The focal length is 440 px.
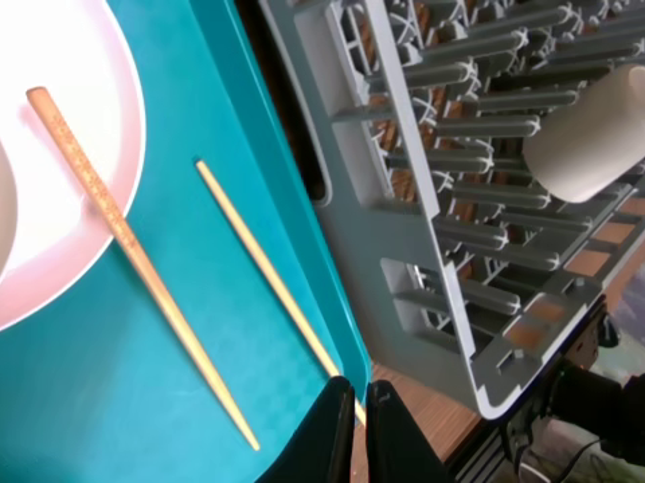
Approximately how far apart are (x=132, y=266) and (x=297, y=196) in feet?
0.33

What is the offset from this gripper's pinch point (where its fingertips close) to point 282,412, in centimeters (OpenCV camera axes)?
(-3.4, 8.4, 20.9)

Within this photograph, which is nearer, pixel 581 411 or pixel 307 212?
pixel 307 212

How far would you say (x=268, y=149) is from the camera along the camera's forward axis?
25.6 centimetres

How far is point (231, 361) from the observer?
0.28 metres

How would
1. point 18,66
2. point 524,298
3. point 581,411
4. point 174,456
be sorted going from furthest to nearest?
1. point 581,411
2. point 524,298
3. point 174,456
4. point 18,66

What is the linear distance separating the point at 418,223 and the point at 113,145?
148 mm

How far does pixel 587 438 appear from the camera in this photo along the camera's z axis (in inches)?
16.40

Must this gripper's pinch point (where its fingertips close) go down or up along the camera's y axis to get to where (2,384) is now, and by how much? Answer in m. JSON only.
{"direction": "down", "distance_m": 0.032}

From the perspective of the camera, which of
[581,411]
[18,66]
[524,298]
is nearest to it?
[18,66]

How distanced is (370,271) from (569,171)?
0.17m

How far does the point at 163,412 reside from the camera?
256 millimetres

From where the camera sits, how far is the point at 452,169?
0.840 feet

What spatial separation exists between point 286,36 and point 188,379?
195 millimetres

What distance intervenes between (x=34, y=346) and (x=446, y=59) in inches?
11.21

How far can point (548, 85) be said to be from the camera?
358 millimetres

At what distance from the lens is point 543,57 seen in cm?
38.0

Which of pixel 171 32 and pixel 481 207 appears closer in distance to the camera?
pixel 171 32

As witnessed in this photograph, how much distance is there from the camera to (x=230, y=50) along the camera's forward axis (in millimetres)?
233

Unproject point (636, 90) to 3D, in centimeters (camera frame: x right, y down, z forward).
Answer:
(20.4, -9.9, 26.5)

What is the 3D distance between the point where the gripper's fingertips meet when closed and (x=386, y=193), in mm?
157

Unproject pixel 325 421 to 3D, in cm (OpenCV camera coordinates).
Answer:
(0.1, 2.9, 7.1)

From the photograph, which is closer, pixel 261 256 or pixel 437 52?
pixel 261 256

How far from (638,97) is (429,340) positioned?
0.21 metres

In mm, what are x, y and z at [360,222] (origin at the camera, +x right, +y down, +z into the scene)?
(23, -11, 254)

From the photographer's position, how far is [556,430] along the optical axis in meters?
0.45

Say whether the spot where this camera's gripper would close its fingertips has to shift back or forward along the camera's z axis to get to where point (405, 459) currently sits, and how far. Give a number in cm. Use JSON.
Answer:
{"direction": "back", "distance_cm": 3.6}
